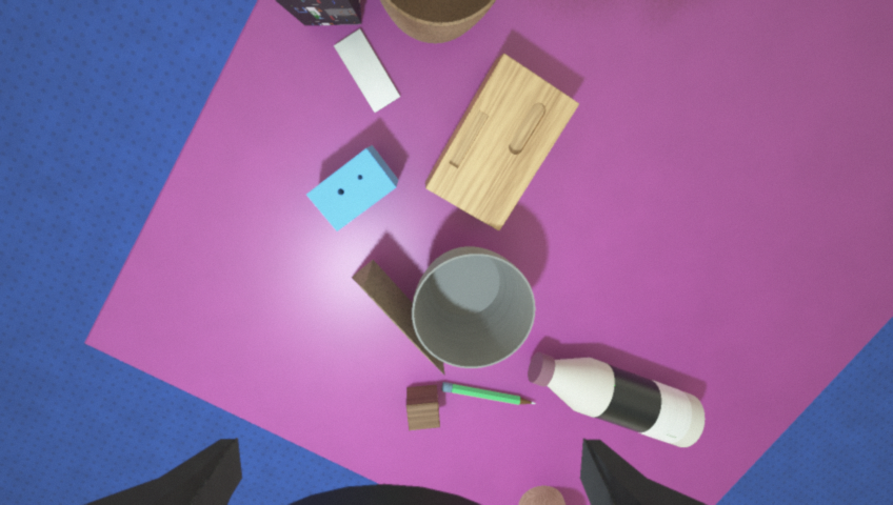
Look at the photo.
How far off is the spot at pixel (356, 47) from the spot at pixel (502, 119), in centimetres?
13.4
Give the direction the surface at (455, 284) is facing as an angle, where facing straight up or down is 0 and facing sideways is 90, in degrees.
0
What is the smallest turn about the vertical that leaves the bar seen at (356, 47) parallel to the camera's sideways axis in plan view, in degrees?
59
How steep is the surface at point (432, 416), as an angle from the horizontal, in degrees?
1
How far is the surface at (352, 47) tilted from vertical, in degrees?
90
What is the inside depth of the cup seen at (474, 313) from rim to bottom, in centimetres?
7.1
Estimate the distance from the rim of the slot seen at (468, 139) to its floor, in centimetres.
0.4
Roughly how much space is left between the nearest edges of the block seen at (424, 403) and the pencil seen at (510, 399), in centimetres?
0.4
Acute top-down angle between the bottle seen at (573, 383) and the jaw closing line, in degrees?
22
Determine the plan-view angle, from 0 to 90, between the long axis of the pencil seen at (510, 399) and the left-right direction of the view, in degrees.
14
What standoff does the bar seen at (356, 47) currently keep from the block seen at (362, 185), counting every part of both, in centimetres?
2.7
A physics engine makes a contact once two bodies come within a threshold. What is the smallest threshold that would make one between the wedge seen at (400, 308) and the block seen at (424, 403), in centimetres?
4.0
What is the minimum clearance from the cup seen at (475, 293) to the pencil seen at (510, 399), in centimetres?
7.2
